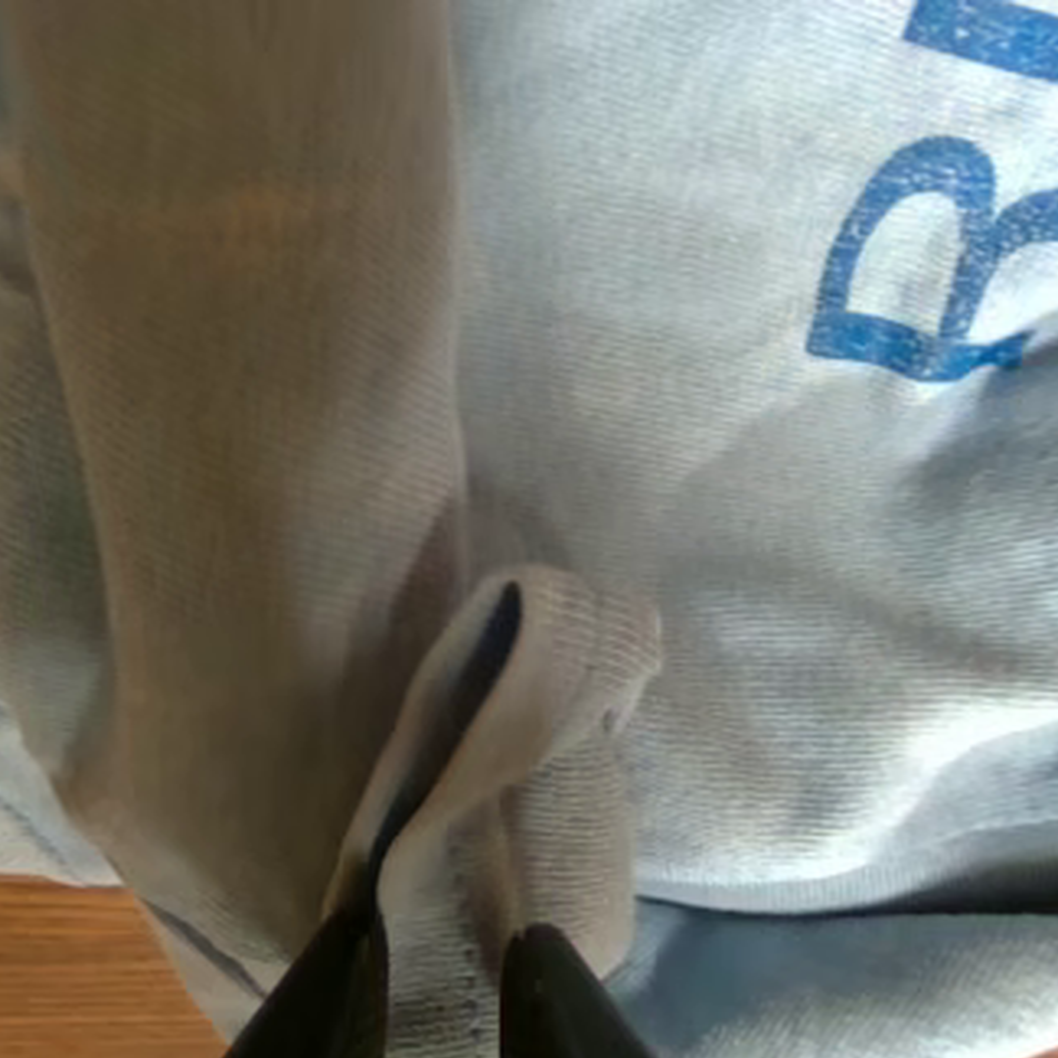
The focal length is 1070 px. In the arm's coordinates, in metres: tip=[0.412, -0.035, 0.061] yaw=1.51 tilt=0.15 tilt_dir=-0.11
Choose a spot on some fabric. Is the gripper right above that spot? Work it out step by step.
Fabric: pixel (595, 468)
Spot straight below the gripper: (450, 568)
Offset right in the image ≈ 0.018 m
Offset up in the image ≈ 0.018 m
Image right, in the arm's axes = (cos(yaw), sin(yaw)) = (cos(1.51), sin(1.51)) = (0.061, 0.998)
Image up, in the arm's axes = (-sin(yaw), cos(yaw)) = (-0.998, 0.061)
Move = offset right * image right + offset up * image up = 0.018 * (0.061, 0.998) + 0.018 * (-0.998, 0.061) = (-0.017, 0.019) m
New position = tip + move = (0.412, -0.035) + (-0.017, 0.019) = (0.395, -0.016) m
Length of the move = sqrt((-0.017)^2 + 0.019^2) = 0.025 m
Lined up (within 0.02 m)? 0.025 >= 0.02, so no
